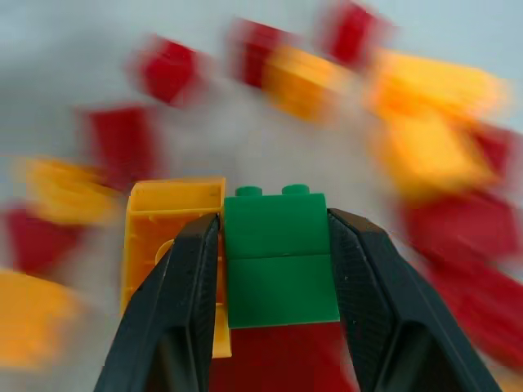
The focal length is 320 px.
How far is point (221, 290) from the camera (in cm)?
9.9
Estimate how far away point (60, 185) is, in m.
0.14
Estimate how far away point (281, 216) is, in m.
0.10
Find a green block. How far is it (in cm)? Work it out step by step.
Location: (276, 290)
Edge pixels: (279, 257), (284, 324)
Size in the image = √((284 − 279)² + (324 − 257)²) = 67 px
Physical size ≈ 1.9 cm
Depth = focal length × physical size / size in the image = 320 × 1.9 / 67 = 9.1 cm
